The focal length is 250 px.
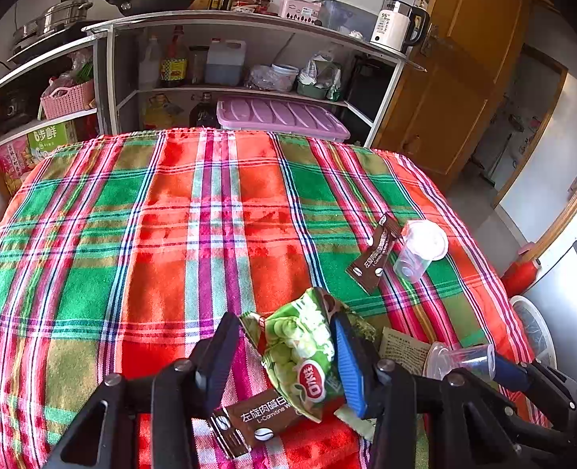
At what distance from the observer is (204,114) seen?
0.98 metres

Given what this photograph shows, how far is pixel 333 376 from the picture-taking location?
0.09 metres

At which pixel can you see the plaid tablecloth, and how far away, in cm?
[167, 239], 15.9 cm

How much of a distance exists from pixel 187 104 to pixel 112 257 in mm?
1069

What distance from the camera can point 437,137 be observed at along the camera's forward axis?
110.0cm

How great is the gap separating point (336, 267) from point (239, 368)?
0.328 ft

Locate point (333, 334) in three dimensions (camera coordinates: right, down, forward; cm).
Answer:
(2.0, 4.3, 9.9)

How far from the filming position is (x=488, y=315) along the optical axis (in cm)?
17.8

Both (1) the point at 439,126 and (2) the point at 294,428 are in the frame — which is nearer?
(2) the point at 294,428

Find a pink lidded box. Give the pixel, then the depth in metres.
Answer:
(283,116), 0.913 metres

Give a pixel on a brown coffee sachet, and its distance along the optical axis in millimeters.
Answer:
(251, 423), 89 millimeters

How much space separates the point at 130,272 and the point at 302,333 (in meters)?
0.12

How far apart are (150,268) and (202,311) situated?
0.155 feet

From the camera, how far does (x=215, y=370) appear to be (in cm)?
7.2

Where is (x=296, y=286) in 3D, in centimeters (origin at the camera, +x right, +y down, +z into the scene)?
(0.5, 3.4, 15.7)

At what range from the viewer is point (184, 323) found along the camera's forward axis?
123 mm

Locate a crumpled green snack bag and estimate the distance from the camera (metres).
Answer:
(302,355), 0.100 metres

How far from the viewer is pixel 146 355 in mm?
103

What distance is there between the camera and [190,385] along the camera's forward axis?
2.52 inches

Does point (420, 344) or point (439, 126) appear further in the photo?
point (439, 126)

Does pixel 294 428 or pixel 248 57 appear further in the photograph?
pixel 248 57
